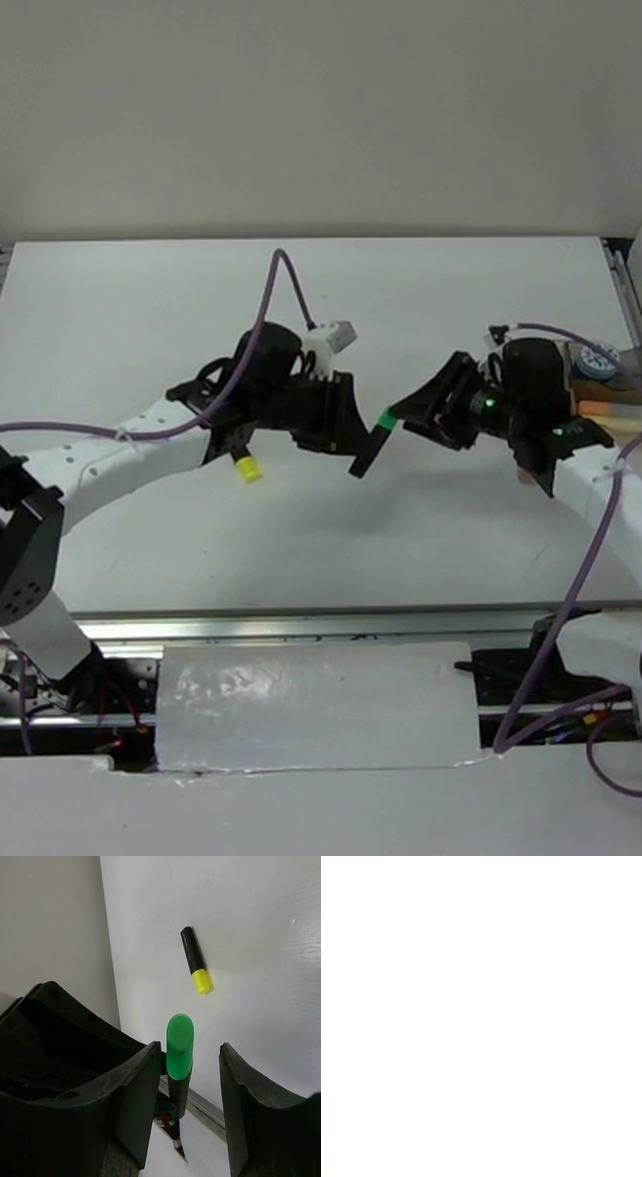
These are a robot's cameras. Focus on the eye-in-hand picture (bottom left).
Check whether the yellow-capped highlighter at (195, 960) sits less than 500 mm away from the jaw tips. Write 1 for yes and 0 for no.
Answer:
1
